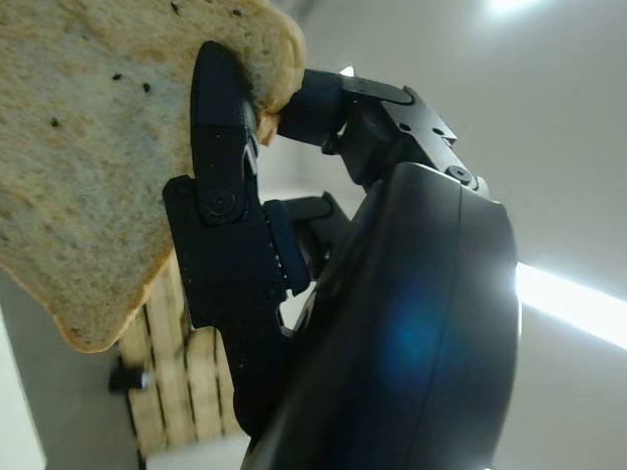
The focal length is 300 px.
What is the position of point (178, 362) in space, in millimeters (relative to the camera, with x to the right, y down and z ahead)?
(-1349, 1273, 2998)

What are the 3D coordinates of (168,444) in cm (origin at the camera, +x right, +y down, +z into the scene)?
(-145.6, 209.9, 299.4)

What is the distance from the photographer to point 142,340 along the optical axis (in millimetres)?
2932

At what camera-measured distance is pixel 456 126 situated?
196.2cm

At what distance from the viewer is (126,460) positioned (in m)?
2.664

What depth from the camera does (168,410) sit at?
2.936 m

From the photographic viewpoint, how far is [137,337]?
291.4 centimetres

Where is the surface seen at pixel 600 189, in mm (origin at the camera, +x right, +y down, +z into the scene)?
(1235, -198, 1321)

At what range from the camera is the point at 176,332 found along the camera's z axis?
2965 mm

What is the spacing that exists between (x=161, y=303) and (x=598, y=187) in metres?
3.226

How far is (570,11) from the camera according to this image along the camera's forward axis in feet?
4.326

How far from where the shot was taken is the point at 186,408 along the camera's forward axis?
9.835 ft

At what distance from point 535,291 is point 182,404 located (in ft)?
10.296

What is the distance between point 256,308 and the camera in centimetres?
7.2

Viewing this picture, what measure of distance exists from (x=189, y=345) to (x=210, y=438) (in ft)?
3.130

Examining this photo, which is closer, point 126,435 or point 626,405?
point 626,405

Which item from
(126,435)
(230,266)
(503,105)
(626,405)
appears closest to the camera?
(230,266)

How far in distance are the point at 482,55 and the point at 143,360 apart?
12.110ft

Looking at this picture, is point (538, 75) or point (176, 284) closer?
point (538, 75)

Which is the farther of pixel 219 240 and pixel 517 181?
pixel 517 181

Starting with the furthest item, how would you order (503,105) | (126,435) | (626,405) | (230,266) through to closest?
(126,435)
(503,105)
(626,405)
(230,266)

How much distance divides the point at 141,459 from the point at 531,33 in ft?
14.857

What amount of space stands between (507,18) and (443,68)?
0.444m
